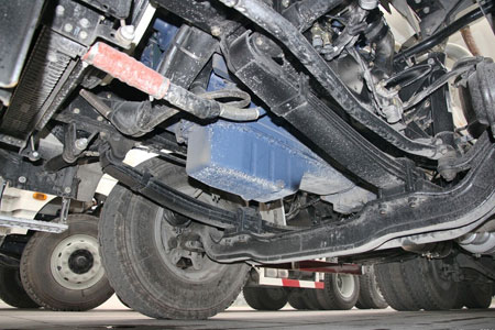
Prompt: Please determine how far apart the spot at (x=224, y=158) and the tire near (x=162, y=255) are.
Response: roughly 91 cm

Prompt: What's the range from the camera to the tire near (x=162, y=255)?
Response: The depth is 272 cm.

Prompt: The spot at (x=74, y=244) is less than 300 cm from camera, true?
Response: No.

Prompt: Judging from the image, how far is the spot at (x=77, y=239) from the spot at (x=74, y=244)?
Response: roughly 5 cm

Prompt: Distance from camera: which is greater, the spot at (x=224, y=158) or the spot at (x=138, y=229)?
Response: the spot at (x=138, y=229)

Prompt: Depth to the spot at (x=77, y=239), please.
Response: Approximately 396 cm.

